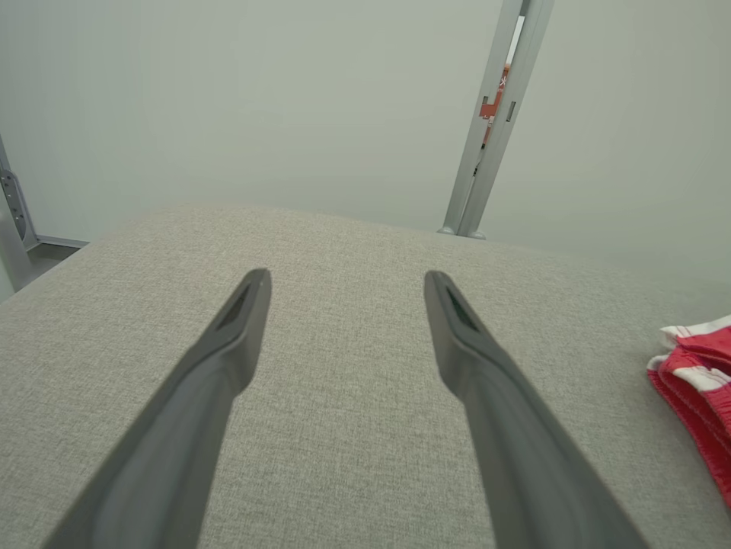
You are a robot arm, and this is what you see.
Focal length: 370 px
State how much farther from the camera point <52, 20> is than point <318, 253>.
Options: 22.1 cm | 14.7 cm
22.1 cm
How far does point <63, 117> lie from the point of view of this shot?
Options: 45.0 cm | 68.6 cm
68.6 cm
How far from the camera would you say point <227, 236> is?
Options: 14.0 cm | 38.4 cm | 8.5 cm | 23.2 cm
38.4 cm
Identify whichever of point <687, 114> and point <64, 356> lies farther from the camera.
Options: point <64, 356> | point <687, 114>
point <687, 114>
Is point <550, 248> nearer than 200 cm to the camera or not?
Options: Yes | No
Yes
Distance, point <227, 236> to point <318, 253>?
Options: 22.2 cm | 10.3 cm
10.3 cm
